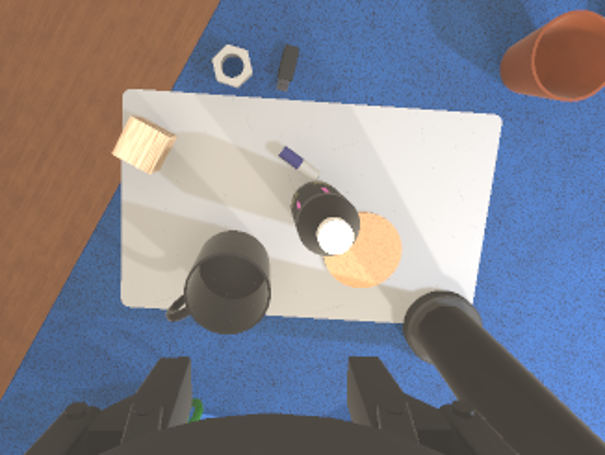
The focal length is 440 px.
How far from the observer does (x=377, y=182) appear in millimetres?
516

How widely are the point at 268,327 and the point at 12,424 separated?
13.89 inches

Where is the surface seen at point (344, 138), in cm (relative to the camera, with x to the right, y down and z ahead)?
(4.6, -10.2, 50.1)

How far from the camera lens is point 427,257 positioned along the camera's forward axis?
1.781 ft

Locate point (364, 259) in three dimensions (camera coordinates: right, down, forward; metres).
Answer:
(0.072, 0.036, 0.532)

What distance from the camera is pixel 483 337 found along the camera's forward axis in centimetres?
46.3

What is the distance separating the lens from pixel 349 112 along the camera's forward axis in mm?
495

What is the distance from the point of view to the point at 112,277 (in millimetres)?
516

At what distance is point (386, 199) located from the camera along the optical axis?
0.522m

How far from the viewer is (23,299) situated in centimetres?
146.5

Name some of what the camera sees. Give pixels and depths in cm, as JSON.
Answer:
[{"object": "mug", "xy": [227, 285], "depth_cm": 52.5}, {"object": "block", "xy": [143, 143], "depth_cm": 44.0}, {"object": "battery", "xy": [299, 164], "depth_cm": 48.9}, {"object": "nut", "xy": [223, 56], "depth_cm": 45.0}, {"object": "bottle", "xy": [323, 220], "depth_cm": 39.1}, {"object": "USB stick", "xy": [286, 67], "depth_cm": 46.8}]

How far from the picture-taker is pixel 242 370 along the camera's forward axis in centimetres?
55.8
